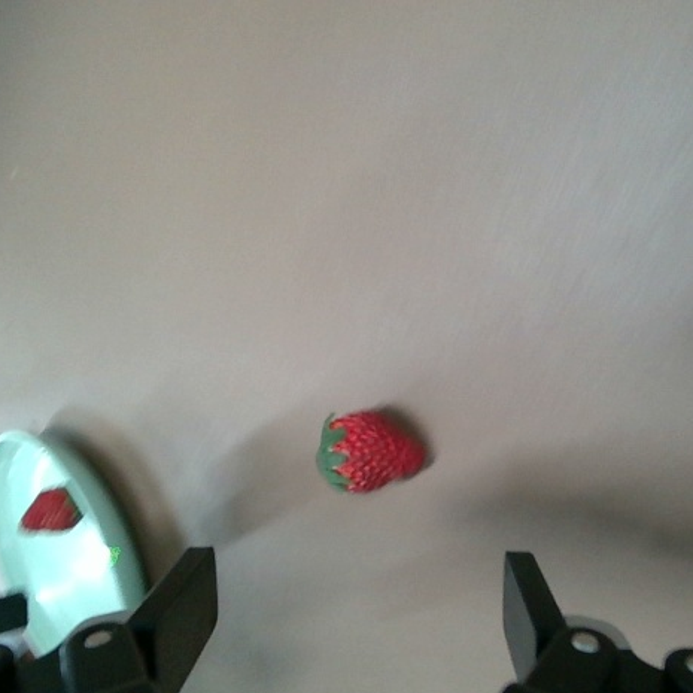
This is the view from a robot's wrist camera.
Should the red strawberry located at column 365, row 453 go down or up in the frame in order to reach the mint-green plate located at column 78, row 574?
down
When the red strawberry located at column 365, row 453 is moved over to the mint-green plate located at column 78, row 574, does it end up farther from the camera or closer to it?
farther
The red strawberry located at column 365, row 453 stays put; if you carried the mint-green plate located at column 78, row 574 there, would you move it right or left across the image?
right
